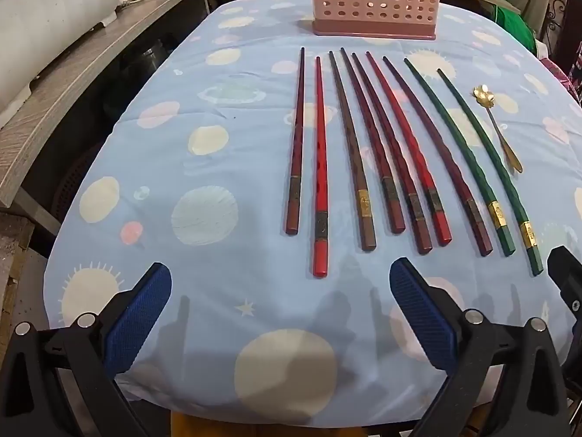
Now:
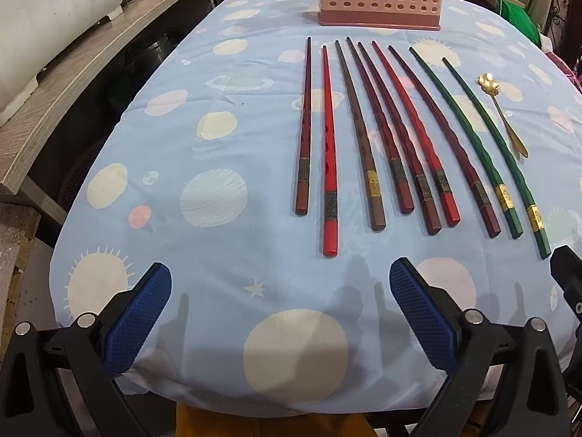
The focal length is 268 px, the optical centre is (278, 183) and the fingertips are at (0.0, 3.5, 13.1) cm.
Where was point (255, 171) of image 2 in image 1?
[246, 189]
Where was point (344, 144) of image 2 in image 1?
[336, 162]
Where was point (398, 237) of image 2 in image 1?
[389, 257]
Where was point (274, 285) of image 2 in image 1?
[265, 305]
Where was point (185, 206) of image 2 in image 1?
[176, 223]
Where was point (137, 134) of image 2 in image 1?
[129, 147]
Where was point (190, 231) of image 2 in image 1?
[181, 249]
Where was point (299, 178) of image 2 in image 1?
[290, 197]
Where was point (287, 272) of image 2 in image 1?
[278, 292]
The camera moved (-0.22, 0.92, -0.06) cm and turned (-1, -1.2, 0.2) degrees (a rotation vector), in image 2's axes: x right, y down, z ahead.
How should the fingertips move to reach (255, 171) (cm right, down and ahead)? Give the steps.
Same point in image 1: (246, 189)
Lens distortion: small
With the camera's turn undone = (246, 189) rotated by (1, 1.2, -0.2) degrees = (252, 184)
Parallax in y = 184 - 171 = 13 px
Pixels from centre = 184 - 183 = 1 px
Depth = (focal length × move down - pixels from centre × move ahead) / parallax = (268 × 0.92 - 1 × (-0.06)) / 13 = (246.56 - (-0.06)) / 13 = 246.62 / 13 = 19.0 cm
Right of the camera = (x - centre x) × depth / focal length = (255 - 278) × 19.0 / 268 = -1.6 cm
Down from the camera = (y - centre y) × depth / focal length = (171 - 183) × 19.0 / 268 = -0.9 cm
Offset = (right, down, depth) - fingertips = (-1.6, -0.9, 19.0) - (0.0, 3.5, 13.1) = (-1.6, -4.4, 5.9) cm
Between the fingers? no
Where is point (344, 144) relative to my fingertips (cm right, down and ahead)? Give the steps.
Same point in image 1: (336, 162)
Lens distortion: small
With the camera's turn undone = (336, 162) rotated by (1, 1.2, -0.2) degrees = (342, 157)
Parallax in y = 157 - 144 = 13 px
Pixels from centre = 157 - 183 = -26 px
Depth = (focal length × move down - pixels from centre × move ahead) / parallax = (268 × 0.92 - (-26) × (-0.06)) / 13 = (246.56 - 1.56) / 13 = 245 / 13 = 18.8 cm
Right of the camera ≈ 4.8 cm
Down from the camera ≈ -2.8 cm
Offset = (right, down, depth) - fingertips = (4.8, -2.8, 18.8) - (0.0, 3.5, 13.1) = (4.8, -6.3, 5.7) cm
Between the fingers? no
